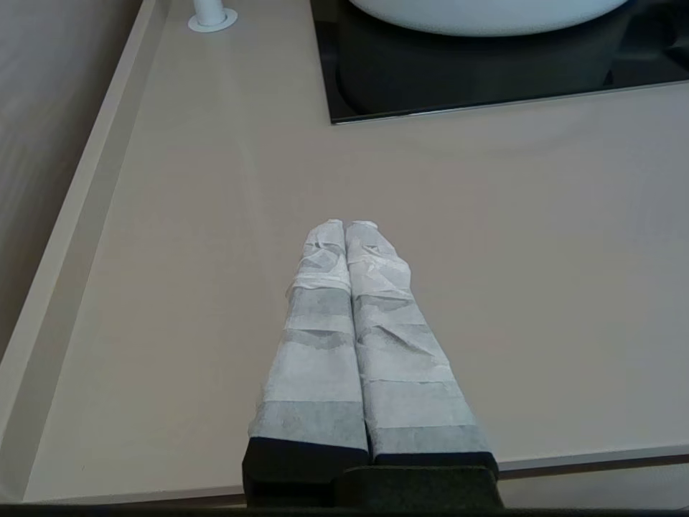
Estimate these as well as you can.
Operator: At what distance from the camera does point x=643, y=205 appear?
A) 0.155 metres
B) 0.668 metres
C) 0.321 metres
D) 1.388 metres
Robot: C)
Operator: At what distance from the camera does point x=659, y=140 appear?
A) 0.563 metres
B) 0.358 metres
C) 0.885 metres
Robot: B)
Operator: At what distance from the camera does point x=463, y=282 appear?
A) 0.895 metres
B) 0.290 metres
C) 0.615 metres
D) 0.422 metres
Robot: B)
Operator: At what distance from the camera does point x=189, y=108 appear?
A) 0.419 metres
B) 0.896 metres
Robot: A)
Operator: At what distance from the camera does point x=211, y=482 appear?
A) 0.116 metres
B) 0.222 metres
Robot: B)
